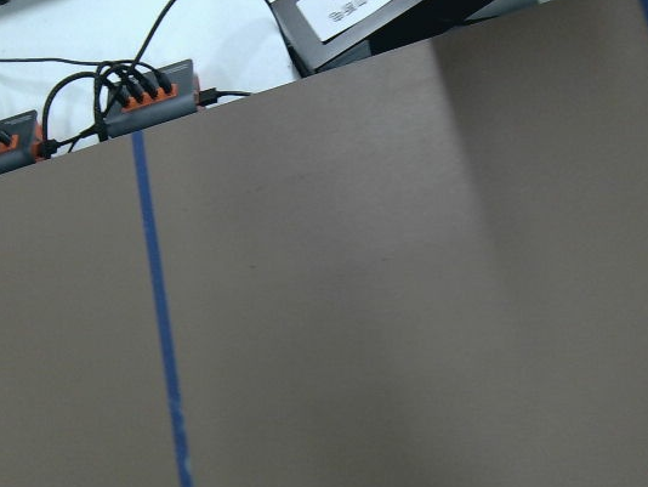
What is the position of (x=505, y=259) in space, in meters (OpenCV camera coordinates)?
(0.134, 0.012, 0.408)

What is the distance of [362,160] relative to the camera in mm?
441

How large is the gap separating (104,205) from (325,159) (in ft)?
0.61

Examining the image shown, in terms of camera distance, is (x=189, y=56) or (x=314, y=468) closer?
(x=314, y=468)

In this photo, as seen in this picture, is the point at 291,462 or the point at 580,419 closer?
the point at 580,419

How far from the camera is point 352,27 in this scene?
1.567ft

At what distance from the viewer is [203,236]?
0.45 metres

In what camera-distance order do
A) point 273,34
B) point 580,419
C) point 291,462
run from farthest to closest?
point 273,34
point 291,462
point 580,419

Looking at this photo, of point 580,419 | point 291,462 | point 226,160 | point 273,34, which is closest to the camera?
point 580,419

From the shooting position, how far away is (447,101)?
44.0 cm

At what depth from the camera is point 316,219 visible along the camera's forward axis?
1.437 feet

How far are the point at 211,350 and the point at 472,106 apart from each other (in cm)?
27.6

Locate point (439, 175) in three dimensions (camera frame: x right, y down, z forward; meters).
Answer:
(0.089, -0.052, 0.429)

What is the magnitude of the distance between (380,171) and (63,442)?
1.056 feet

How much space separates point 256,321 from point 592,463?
25.8 centimetres

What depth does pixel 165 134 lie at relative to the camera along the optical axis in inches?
18.74

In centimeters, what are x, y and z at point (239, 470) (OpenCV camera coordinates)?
(-6.2, 16.6, 41.0)

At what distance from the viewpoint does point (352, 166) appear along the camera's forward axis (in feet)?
1.45

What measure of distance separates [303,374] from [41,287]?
230 millimetres

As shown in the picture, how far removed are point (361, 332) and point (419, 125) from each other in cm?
16.7

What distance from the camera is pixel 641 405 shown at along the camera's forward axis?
1.225 ft

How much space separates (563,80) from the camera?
0.43 m
